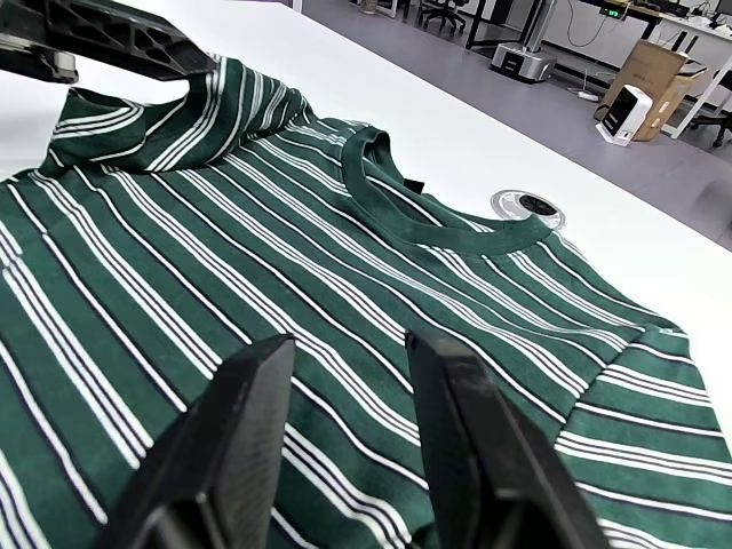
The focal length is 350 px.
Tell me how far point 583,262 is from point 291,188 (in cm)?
20.6

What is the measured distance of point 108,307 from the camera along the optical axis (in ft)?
0.516

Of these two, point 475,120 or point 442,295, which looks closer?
point 442,295

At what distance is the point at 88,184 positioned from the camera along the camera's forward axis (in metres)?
0.205

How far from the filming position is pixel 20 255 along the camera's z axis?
0.168 meters

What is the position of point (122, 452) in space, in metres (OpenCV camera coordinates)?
(-0.086, 0.054, 0.124)

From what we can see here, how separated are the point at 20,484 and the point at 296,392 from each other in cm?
9.6

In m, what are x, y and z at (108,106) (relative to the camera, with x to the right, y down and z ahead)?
(-0.150, -0.115, 0.204)

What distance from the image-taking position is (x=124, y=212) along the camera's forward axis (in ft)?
0.657

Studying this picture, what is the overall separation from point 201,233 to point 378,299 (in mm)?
108

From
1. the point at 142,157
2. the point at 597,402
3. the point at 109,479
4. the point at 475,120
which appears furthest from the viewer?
the point at 475,120

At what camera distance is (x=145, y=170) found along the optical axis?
22.5cm

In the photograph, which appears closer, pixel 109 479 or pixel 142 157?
pixel 109 479

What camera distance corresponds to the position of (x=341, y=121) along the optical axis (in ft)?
1.046

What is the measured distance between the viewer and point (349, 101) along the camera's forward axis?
371 mm

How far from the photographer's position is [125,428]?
0.422 ft

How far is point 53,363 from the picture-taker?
0.457 ft

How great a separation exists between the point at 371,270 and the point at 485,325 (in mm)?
69

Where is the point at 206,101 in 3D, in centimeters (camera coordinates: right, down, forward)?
(-10.2, -13.1, 22.7)

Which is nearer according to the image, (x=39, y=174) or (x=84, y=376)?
(x=84, y=376)

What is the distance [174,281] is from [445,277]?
0.149m

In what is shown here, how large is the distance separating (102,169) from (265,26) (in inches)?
17.09

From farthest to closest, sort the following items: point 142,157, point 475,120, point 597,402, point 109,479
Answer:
point 475,120
point 142,157
point 597,402
point 109,479
